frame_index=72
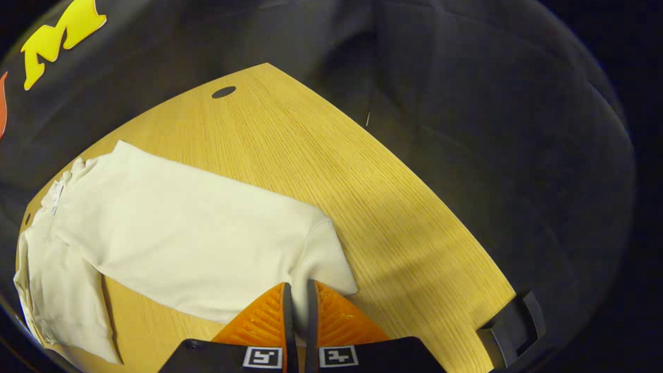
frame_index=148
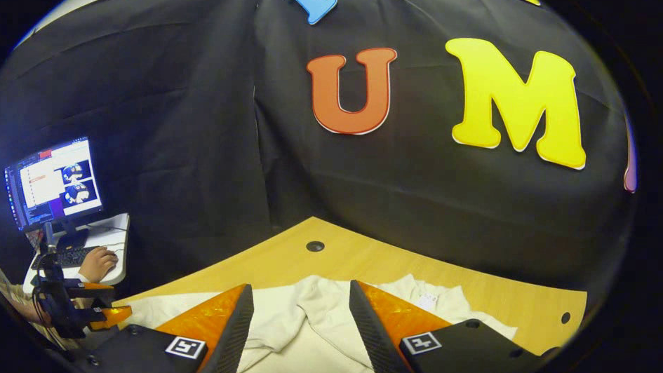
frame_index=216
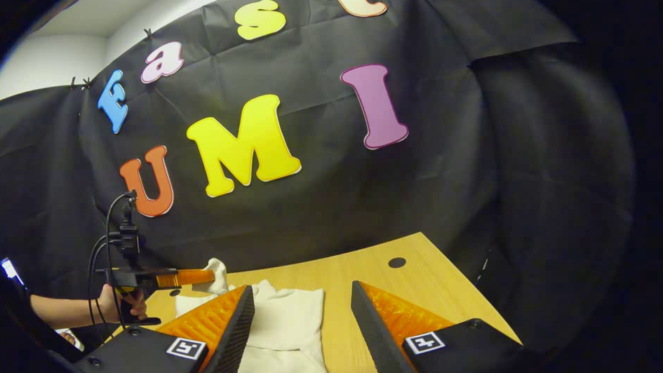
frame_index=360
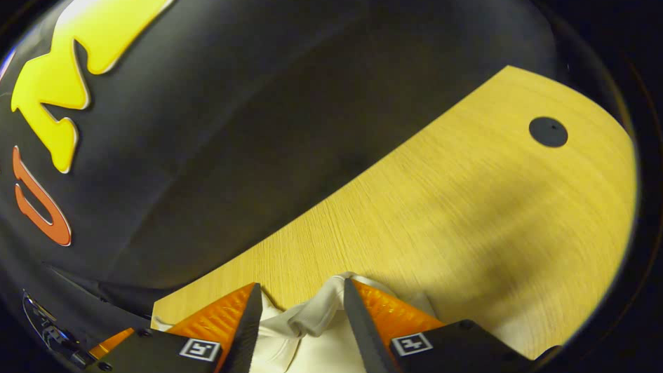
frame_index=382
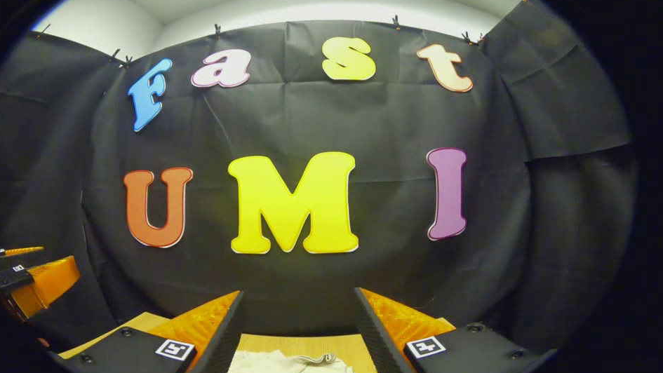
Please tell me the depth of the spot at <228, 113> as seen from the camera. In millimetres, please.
About 638 mm.

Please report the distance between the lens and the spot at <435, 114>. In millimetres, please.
About 682 mm.

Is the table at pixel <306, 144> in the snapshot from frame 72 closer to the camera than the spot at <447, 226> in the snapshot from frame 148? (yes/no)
Yes.

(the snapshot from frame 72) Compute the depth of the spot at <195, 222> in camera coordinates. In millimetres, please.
About 178 mm.

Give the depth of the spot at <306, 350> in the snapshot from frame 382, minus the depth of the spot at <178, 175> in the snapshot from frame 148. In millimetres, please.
-261 mm.

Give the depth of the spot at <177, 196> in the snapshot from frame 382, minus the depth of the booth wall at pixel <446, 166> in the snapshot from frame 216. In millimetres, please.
-173 mm.

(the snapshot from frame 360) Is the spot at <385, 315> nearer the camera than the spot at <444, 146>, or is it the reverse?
The spot at <385, 315>.

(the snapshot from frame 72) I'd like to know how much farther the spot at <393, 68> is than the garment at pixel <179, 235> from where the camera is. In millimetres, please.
About 342 mm.

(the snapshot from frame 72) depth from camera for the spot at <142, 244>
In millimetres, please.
About 159 mm.

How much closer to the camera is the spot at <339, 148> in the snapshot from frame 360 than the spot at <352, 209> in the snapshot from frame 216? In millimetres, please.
477 mm.

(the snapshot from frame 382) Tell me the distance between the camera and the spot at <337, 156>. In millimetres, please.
About 631 mm.

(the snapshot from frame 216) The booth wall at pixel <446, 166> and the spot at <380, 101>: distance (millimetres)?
About 353 mm.

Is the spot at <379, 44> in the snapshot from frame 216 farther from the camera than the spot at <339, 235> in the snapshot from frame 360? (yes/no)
Yes.

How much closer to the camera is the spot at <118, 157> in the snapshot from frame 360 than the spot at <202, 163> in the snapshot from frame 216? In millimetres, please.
506 mm.

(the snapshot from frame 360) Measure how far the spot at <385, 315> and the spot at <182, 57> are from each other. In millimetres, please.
About 309 mm.

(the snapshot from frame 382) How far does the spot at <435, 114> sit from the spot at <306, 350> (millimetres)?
About 947 mm.

